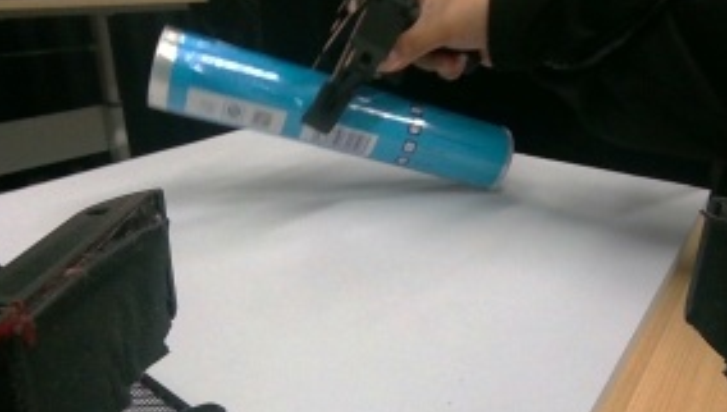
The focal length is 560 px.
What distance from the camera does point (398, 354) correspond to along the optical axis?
0.30 m

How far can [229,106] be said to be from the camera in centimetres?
41.8

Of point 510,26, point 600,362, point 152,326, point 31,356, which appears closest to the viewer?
point 31,356

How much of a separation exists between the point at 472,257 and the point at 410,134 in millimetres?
123

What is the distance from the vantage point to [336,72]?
1.347 feet

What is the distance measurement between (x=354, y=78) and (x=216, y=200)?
0.564 ft

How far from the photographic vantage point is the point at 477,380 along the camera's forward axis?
27.7 cm

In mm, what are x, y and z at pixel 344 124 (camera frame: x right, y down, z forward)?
(-15, -66, 450)

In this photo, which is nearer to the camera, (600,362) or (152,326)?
(152,326)

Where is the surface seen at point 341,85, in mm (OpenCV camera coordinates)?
(-16, -89, 412)

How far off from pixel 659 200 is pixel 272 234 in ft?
1.12

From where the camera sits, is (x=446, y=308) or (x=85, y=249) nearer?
(x=85, y=249)

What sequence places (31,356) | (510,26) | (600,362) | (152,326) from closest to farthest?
(31,356), (152,326), (600,362), (510,26)

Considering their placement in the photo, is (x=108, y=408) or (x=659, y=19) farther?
(x=659, y=19)

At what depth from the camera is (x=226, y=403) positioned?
264mm

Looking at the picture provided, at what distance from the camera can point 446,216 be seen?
0.46m

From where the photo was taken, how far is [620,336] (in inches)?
12.13

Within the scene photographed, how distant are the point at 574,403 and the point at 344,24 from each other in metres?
0.32

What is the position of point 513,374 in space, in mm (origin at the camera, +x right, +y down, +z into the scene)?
(76, 85, 280)

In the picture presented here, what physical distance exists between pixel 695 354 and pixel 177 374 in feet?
0.94

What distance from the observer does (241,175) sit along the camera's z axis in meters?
0.55

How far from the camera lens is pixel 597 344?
30.2cm

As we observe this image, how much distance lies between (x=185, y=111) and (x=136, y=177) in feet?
0.51
